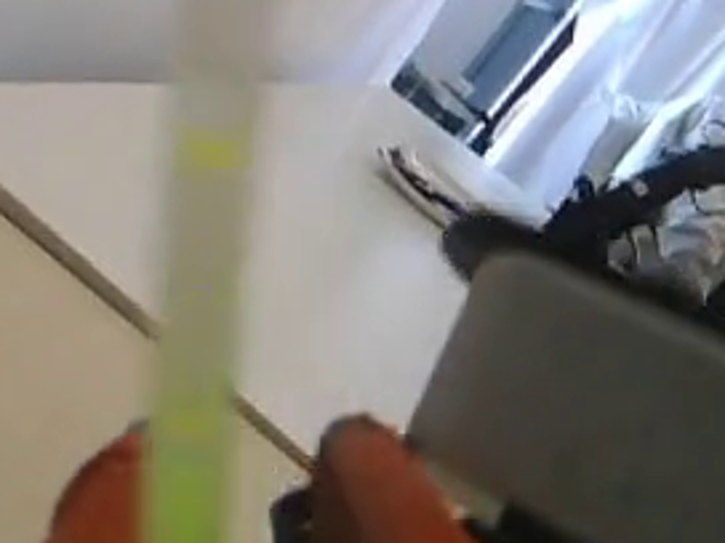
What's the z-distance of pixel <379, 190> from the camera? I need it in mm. 1870 mm
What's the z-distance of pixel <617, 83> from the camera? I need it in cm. 373.6 cm
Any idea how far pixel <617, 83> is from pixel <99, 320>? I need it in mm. 2962 mm
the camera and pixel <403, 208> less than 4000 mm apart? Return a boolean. True
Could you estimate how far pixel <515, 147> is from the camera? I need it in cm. 388.7 cm
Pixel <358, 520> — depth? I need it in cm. 9.8 cm
